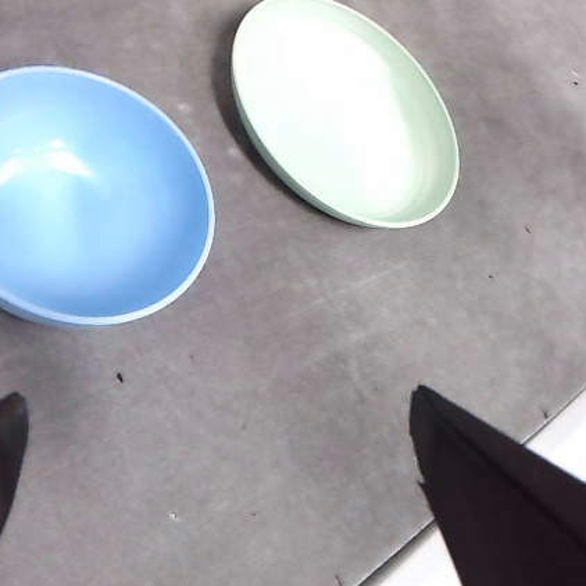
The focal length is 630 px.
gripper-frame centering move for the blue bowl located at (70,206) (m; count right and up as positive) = -0.083, -0.023
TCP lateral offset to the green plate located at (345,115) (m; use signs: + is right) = +0.095
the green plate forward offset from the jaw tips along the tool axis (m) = 0.391
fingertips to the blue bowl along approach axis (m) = 0.226
